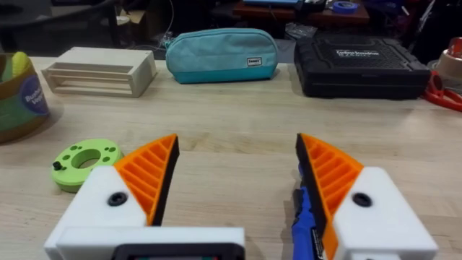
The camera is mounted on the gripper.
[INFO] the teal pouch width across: 10.8cm.
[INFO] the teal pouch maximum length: 23.6cm.
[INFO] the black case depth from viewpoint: 49.3cm.
